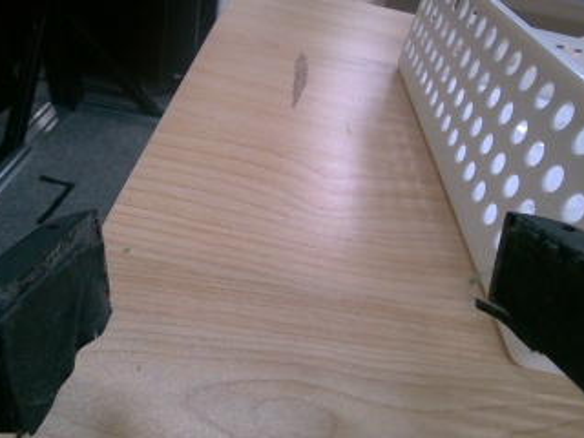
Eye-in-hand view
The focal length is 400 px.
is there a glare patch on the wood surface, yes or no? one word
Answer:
Yes
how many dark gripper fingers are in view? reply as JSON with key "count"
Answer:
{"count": 2}
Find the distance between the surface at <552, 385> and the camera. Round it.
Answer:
14 centimeters from the camera.
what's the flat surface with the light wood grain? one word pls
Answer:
Table
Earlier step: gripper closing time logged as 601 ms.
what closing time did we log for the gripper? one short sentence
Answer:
The logged gripper closing time was 601 ms.
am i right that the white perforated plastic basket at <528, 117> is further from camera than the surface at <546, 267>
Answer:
Yes.
